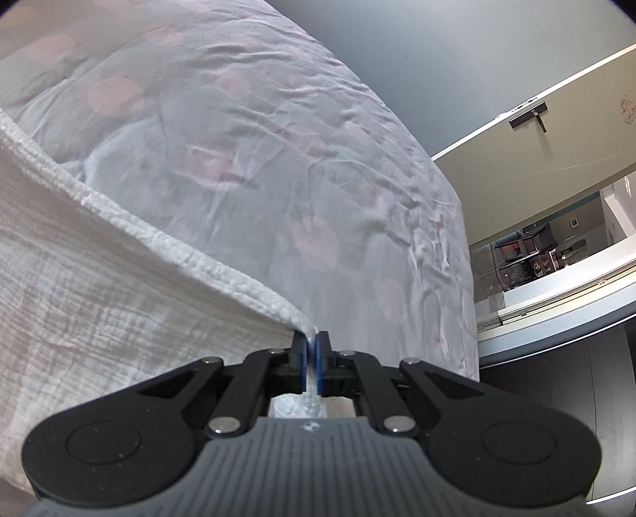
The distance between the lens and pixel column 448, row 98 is 1273 millimetres.
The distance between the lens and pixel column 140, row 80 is 261 millimetres.
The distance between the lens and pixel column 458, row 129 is 1371 millimetres.
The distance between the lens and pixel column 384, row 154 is 615 millimetres.
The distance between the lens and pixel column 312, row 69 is 566 millimetres.
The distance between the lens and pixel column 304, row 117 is 453 millimetres.
